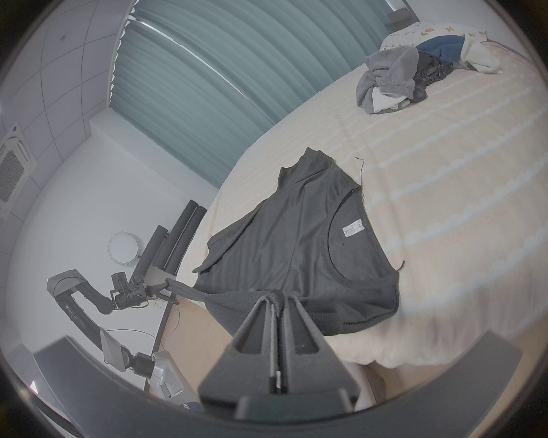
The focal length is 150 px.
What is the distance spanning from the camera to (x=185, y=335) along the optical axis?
1.307 metres

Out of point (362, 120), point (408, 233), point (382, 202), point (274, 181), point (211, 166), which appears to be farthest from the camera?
point (211, 166)

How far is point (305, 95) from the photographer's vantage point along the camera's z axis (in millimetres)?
1217

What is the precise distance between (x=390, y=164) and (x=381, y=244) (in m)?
0.152

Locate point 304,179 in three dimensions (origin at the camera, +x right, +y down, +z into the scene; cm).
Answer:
(7.3, -9.6, 36.0)

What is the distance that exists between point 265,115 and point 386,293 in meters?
1.848

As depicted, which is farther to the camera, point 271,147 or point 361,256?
point 271,147

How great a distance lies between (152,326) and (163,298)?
0.489 m

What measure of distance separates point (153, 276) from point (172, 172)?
168.1 cm

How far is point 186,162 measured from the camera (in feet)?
7.641

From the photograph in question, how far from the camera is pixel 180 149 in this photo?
2098mm

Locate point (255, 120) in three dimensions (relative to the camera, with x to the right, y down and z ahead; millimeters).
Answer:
(-220, -1141, 1567)

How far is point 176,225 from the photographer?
2.058 metres

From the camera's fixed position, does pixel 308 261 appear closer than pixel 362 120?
Yes

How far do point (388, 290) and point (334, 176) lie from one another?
8.38 inches

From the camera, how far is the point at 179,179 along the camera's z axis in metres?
2.257

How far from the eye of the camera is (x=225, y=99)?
1410 mm

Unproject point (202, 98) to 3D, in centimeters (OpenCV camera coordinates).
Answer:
(-85.9, -144.5, 141.4)

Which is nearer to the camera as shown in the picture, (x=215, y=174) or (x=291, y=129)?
(x=291, y=129)

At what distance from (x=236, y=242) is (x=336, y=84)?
1139 millimetres

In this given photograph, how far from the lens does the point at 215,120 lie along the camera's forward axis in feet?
5.415

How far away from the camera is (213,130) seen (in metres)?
1.776

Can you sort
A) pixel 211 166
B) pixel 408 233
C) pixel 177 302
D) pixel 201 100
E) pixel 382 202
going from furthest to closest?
pixel 211 166 → pixel 177 302 → pixel 201 100 → pixel 382 202 → pixel 408 233
